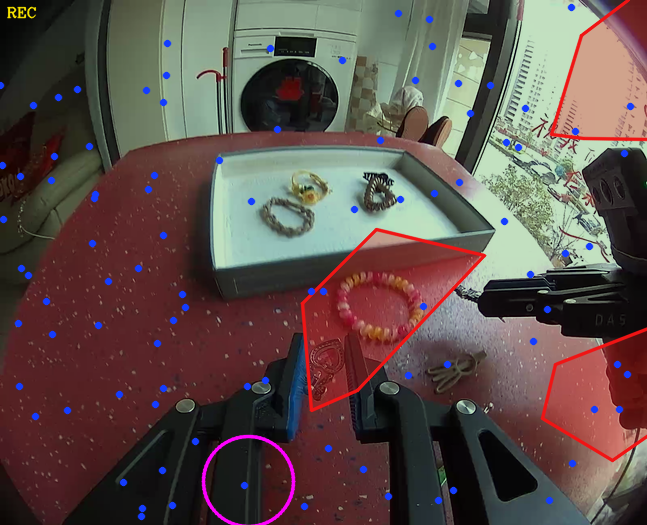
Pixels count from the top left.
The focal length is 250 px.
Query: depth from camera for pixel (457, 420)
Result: The estimated depth of pixel (457, 420) from the camera is 0.060 metres.
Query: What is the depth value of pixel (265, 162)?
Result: In this image, the depth of pixel (265, 162) is roughly 0.306 metres.
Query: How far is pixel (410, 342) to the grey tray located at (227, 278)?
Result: Straight-line distance, pixel (410, 342) to the grey tray located at (227, 278): 0.141 metres.
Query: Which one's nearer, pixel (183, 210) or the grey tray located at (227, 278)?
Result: Between pixel (183, 210) and the grey tray located at (227, 278), the one more in the foreground is the grey tray located at (227, 278).
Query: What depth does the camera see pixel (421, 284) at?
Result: The scene depth at pixel (421, 284) is 0.218 metres.
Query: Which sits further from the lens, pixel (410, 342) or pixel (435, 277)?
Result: In this photo, of pixel (435, 277) and pixel (410, 342), the more distant one is pixel (435, 277).
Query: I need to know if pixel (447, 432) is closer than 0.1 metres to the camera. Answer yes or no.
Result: Yes.
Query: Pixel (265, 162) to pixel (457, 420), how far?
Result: Between pixel (265, 162) and pixel (457, 420), the distance is 0.340 metres.
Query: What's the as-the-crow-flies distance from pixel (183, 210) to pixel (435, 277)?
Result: The 3D distance between pixel (183, 210) and pixel (435, 277) comes to 0.286 metres.
